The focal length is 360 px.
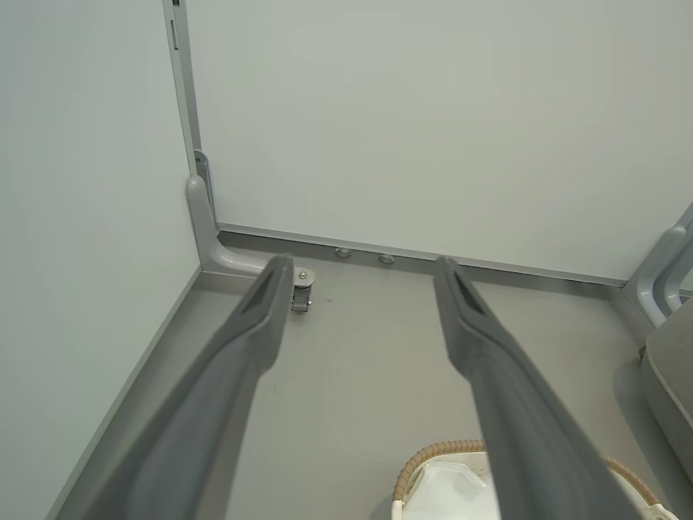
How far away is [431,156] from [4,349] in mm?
566

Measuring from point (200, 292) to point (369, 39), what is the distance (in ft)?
1.639

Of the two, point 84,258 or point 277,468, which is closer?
point 84,258

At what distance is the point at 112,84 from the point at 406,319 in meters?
0.553

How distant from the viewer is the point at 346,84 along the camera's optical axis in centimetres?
51.8

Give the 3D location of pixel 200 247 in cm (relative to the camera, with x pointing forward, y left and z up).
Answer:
(56.9, 23.2, 2.0)

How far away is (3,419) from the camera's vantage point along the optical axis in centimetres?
26.4

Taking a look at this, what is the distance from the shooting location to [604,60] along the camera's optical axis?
0.479m

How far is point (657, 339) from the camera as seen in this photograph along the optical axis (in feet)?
1.744

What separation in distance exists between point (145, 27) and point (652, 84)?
0.679 metres

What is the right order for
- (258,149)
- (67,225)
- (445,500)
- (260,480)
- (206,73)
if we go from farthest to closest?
(258,149)
(206,73)
(260,480)
(445,500)
(67,225)

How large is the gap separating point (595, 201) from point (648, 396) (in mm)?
332

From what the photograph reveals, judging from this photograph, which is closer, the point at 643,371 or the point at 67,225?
the point at 67,225

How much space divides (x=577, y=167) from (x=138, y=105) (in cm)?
64.6

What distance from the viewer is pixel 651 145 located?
554 mm

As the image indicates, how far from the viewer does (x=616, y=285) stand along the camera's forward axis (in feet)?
2.442

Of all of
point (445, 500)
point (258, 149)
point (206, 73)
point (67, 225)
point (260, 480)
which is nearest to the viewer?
point (67, 225)

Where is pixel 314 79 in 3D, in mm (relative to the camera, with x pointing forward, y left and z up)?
(517, 47, 267)

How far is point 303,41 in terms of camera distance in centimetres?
48.4

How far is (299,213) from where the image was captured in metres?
0.668

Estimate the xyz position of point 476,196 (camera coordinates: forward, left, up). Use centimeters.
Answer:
(62.9, -23.2, 11.3)

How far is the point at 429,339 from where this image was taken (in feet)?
2.105

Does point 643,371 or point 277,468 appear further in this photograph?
point 643,371
